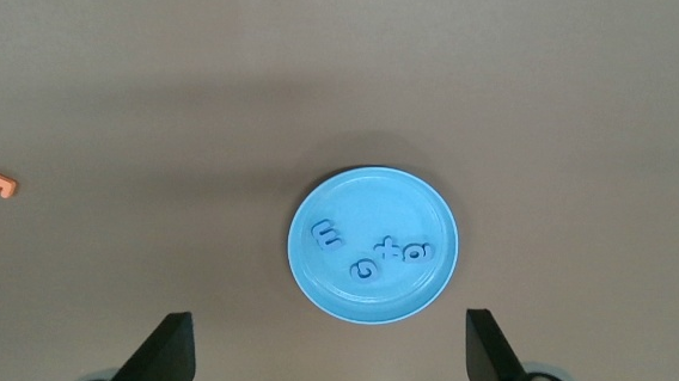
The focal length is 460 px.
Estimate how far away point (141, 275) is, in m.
0.559
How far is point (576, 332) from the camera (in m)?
0.591
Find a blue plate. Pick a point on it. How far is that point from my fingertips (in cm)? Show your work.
Where the fingertips would meet: pixel (329, 318), depth ≈ 16.4 cm
Blue plate: pixel (374, 234), depth ≈ 54.8 cm
Forward = object depth - fingertip depth = 54.8 - 16.4 = 38.4 cm
Right of the fingertips ≈ 2.8 cm
Down from the fingertips ≈ 4.0 cm
Total distance = sqrt(forward^2 + right^2 + down^2) = sqrt(38.4^2 + 2.8^2 + 4.0^2) = 38.7 cm
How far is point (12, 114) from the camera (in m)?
0.509
